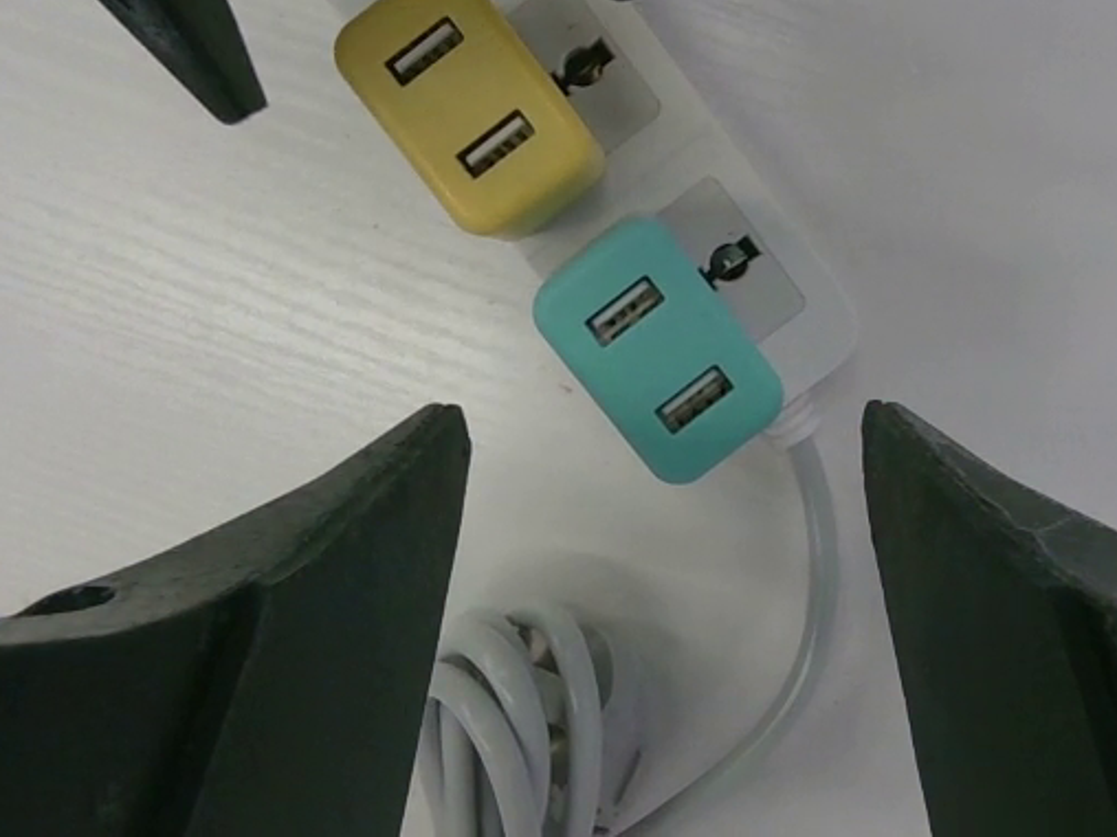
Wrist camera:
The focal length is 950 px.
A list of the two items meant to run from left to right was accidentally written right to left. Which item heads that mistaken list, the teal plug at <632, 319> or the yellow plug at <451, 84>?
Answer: The teal plug
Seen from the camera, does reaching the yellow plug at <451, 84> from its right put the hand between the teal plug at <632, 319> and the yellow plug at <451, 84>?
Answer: Yes
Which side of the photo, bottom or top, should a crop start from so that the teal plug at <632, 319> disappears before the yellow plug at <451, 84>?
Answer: Bottom
